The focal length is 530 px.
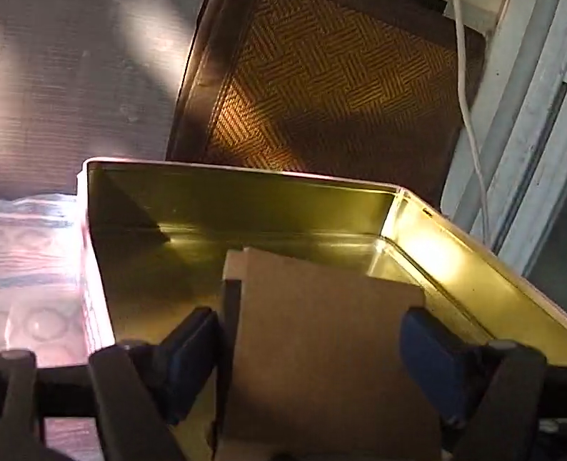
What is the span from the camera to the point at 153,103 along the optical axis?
41.4cm

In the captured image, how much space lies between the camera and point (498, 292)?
0.40 m

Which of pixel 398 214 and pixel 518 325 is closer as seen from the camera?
pixel 518 325

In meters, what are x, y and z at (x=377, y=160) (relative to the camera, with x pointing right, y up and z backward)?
(0.099, 0.074, -0.557)

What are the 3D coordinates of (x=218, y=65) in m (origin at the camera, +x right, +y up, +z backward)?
(-0.054, 0.132, -0.412)

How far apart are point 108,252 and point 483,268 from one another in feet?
0.97

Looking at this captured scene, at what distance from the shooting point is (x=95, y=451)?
0.23 metres

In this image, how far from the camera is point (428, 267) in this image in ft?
1.56

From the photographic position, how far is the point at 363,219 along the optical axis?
1.672 feet

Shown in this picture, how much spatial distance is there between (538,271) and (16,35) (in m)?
0.58

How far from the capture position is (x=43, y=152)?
0.39 meters

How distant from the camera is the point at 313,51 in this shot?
44.3cm

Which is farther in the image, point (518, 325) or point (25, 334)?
point (518, 325)

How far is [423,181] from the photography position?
616 mm

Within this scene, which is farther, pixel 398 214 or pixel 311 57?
pixel 398 214

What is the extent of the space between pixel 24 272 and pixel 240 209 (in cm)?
19.0

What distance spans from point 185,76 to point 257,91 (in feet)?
0.21

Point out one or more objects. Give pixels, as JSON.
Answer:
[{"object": "brown cardboard box", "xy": [328, 363]}]
